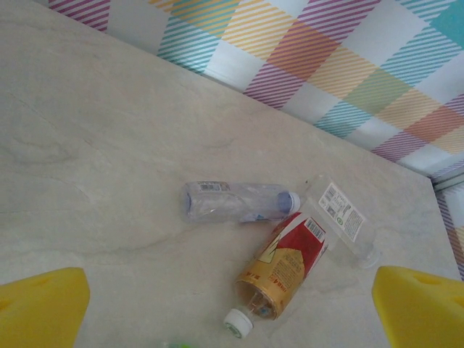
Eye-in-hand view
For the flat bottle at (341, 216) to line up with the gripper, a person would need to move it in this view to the left.
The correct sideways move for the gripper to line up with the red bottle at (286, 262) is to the right.
